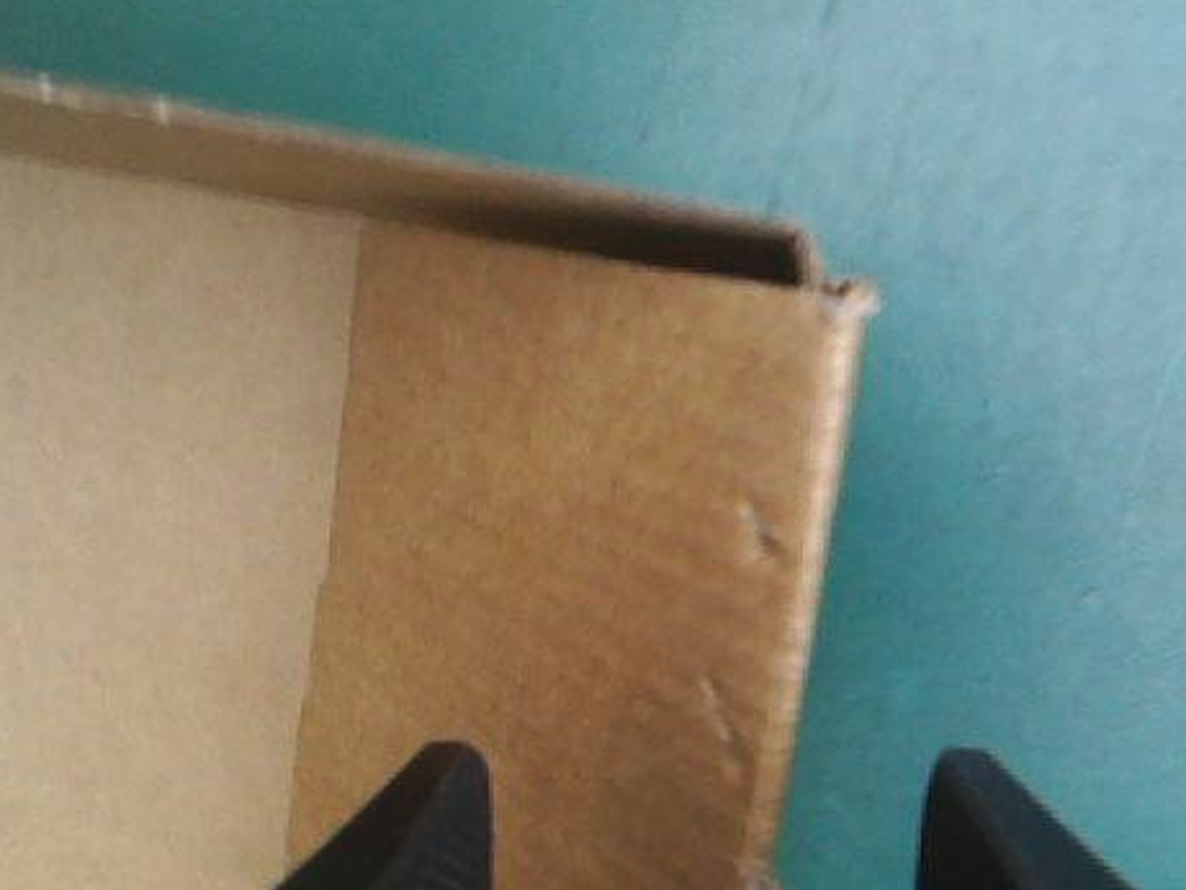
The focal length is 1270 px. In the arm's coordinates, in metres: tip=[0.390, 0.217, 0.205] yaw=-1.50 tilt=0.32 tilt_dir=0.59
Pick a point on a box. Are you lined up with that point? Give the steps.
Box: at (307, 454)
Spot straight below the gripper: (719, 799)
Error right in the picture ~ -0.093 m
Error up in the picture ~ 0.030 m
Picture right, in the arm's axes = (cos(yaw), sin(yaw)) = (cos(-1.50), sin(-1.50)) = (0.071, -0.997)
Picture up, in the arm's axes = (-sin(yaw), cos(yaw)) = (0.997, 0.071)
Move = error right * picture right + error up * picture up = -0.093 * (0.071, -0.997) + 0.030 * (0.997, 0.071) = (0.023, 0.095) m
New position = tip + move = (0.390, 0.217) + (0.023, 0.095) = (0.413, 0.312) m
Length of the move = sqrt(0.023**2 + 0.095**2) = 0.098 m
Lined up (within 0.02 m)? 0.098 >= 0.02, so no
